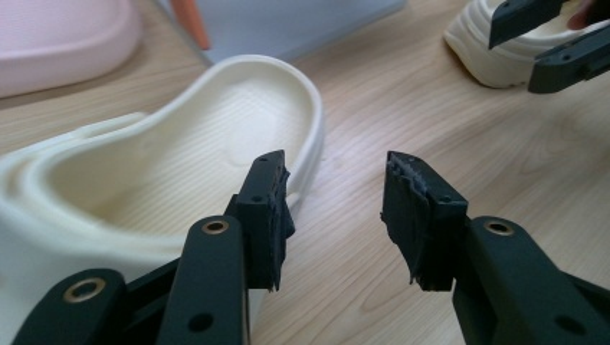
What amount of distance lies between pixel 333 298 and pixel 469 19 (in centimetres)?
27.2

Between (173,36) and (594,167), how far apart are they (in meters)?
0.389

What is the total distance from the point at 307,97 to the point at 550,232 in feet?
0.718

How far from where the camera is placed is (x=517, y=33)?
18.2 centimetres

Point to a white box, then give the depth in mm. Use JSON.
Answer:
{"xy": [302, 25], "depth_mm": 280}

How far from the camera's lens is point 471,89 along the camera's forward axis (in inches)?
11.74

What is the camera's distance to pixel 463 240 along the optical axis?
73 millimetres

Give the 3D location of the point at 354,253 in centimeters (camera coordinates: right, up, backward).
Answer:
(3.2, -5.2, -20.2)

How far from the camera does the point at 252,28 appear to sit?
0.264 metres

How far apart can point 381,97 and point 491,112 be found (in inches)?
4.34

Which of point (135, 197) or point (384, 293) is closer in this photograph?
point (135, 197)

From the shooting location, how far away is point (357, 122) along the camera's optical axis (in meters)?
0.250

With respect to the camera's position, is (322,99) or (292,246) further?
(322,99)

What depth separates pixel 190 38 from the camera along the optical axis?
25.1 cm

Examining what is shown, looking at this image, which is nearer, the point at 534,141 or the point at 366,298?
the point at 366,298

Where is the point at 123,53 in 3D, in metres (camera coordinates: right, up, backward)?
(-0.128, 0.083, -0.217)

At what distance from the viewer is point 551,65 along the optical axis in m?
0.148

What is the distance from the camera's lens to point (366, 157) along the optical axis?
23.7cm
